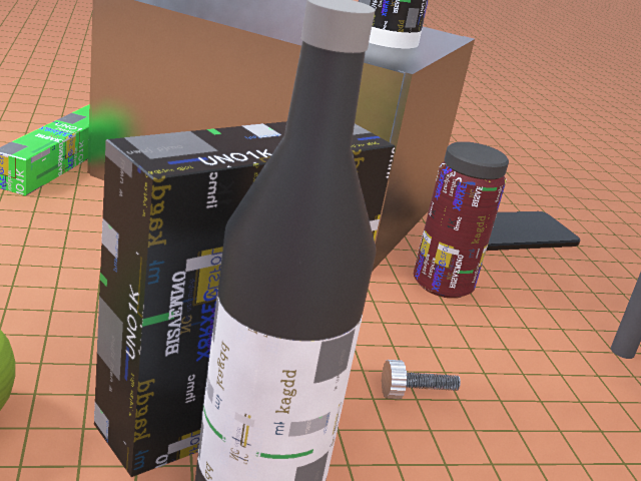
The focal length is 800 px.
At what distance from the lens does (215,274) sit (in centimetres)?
45.3

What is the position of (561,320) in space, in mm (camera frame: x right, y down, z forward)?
(225, 74, 749)

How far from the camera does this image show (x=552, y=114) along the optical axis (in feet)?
4.537

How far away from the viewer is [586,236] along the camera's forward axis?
0.933 m

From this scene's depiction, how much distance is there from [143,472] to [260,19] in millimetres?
458

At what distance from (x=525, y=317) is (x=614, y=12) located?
7.146ft

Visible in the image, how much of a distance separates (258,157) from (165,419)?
0.170 meters

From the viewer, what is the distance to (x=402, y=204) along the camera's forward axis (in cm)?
79.6

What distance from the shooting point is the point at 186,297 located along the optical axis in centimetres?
44.7

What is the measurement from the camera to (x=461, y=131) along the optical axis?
3.983 ft

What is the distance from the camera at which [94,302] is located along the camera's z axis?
64.9cm

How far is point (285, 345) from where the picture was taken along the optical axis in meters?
0.382

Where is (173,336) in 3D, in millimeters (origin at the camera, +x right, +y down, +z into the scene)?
(-84, 55, 454)

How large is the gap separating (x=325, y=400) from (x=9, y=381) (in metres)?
0.208

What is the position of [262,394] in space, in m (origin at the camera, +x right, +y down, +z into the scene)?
(-0.029, 0.076, 0.396)

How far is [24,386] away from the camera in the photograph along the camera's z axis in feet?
1.786
